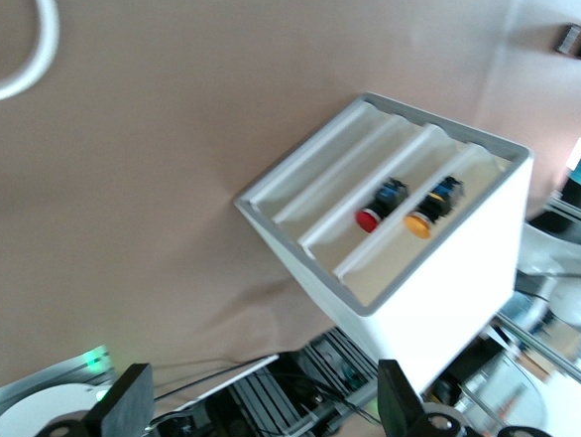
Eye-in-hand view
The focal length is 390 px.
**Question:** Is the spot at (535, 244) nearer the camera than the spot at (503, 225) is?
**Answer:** Nope.

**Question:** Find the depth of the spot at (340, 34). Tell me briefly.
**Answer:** The estimated depth of the spot at (340, 34) from the camera is 55.2 cm.

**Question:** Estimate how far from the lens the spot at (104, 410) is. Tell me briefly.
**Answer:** From the viewpoint of this photo, the spot at (104, 410) is 11.5 cm away.

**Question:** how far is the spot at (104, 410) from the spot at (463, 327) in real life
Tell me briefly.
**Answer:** The spot at (463, 327) and the spot at (104, 410) are 59.0 cm apart.

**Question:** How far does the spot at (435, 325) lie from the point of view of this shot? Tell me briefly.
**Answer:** The camera is separated from the spot at (435, 325) by 51.3 cm.

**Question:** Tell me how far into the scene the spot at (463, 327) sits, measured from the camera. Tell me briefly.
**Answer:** From where the picture was taken, the spot at (463, 327) is about 59.4 cm away.

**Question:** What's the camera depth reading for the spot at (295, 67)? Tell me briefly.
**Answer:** The spot at (295, 67) has a depth from the camera of 53.8 cm.

